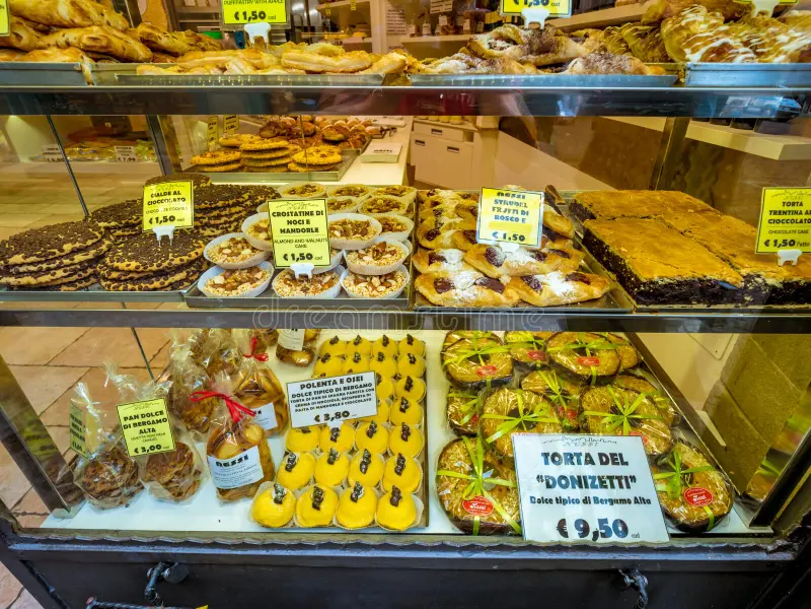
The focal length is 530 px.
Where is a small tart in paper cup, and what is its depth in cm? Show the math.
Pixel: (228, 273)
Opposite edges: (197, 285), (272, 277)
Span in pixels = sqrt((272 - 197)^2 + (285 - 277)^2) = 75 px
Physical span: about 11.1 cm
Distance = focal length * physical span / span in pixels = 530 * 11.1 / 75 = 78.4 cm
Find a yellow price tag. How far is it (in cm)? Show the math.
Pixel: (510, 217)
Opposite edges: (478, 214), (541, 220)
Span in pixels = sqrt((541 - 478)^2 + (220 - 214)^2) = 63 px
Physical span: about 9.1 cm
Distance = focal length * physical span / span in pixels = 530 * 9.1 / 63 = 76.6 cm
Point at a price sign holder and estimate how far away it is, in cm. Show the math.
Pixel: (587, 490)
Opposite edges: (516, 468), (660, 513)
Span in pixels = sqrt((660 - 516)^2 + (513 - 468)^2) = 151 px
Physical span: about 22.7 cm
Distance = focal length * physical span / span in pixels = 530 * 22.7 / 151 = 79.7 cm
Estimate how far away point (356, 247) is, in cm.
86.6
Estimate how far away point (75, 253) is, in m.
0.805
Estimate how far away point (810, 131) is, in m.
0.893
